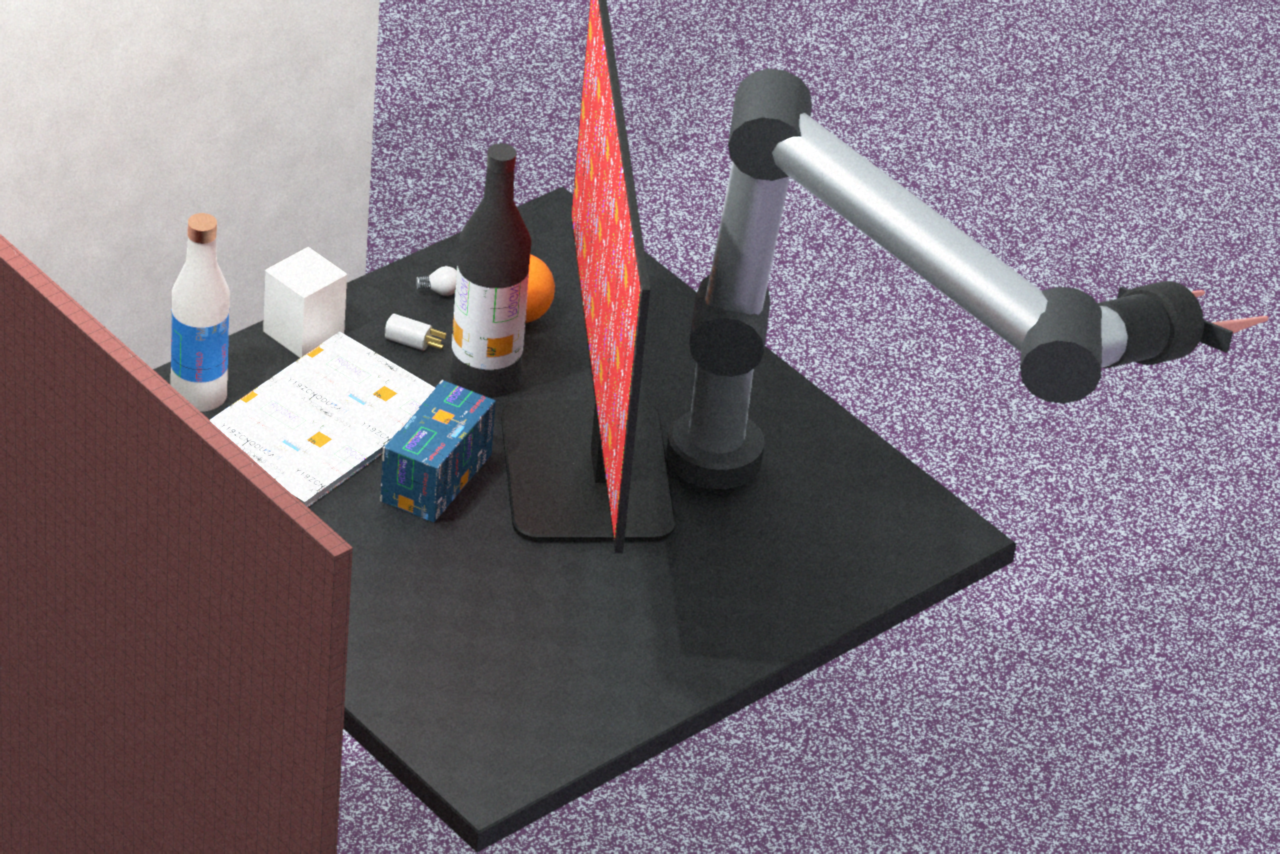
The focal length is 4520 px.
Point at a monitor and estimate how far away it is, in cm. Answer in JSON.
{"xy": [596, 436], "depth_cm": 472.6}
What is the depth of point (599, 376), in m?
4.611
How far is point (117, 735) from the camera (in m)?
4.411
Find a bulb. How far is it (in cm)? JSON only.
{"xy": [439, 281], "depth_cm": 495.6}
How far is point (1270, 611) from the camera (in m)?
5.992
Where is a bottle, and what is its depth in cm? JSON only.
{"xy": [200, 320], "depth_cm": 471.3}
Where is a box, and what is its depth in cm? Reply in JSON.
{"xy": [437, 451], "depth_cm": 465.9}
